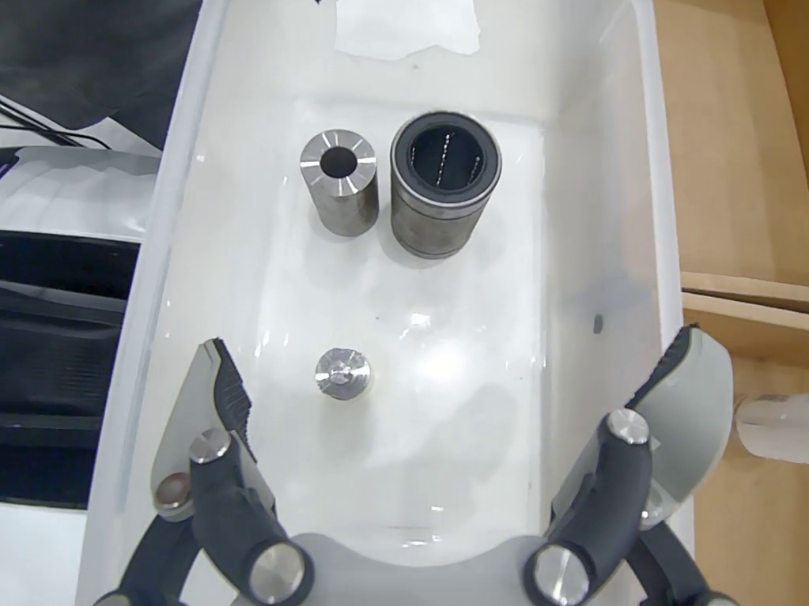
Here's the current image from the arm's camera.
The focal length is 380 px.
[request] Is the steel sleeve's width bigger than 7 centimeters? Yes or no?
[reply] no
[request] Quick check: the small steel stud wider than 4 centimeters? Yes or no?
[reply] no
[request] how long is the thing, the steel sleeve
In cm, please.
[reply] 5.7 centimeters
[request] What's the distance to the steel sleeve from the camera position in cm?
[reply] 18.8 centimeters
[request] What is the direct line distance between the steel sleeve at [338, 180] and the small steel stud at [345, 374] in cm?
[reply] 9.5 centimeters
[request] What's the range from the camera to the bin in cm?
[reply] 16.0 centimeters
